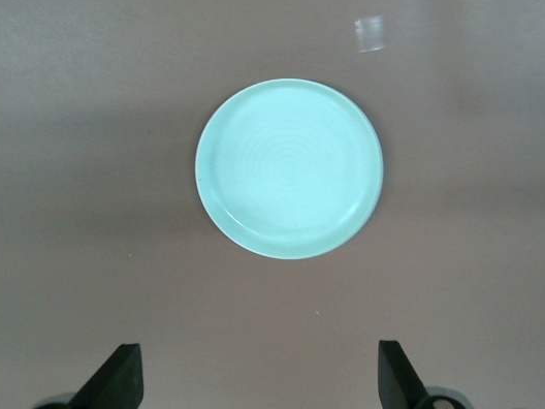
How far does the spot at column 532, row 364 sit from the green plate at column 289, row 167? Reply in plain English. approx 0.388 m
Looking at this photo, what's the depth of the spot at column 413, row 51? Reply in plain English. Estimated at 0.365 m.
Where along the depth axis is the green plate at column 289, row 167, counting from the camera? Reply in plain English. The green plate at column 289, row 167 sits about 0.408 m away.
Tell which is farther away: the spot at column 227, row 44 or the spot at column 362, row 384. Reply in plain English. The spot at column 362, row 384 is farther.
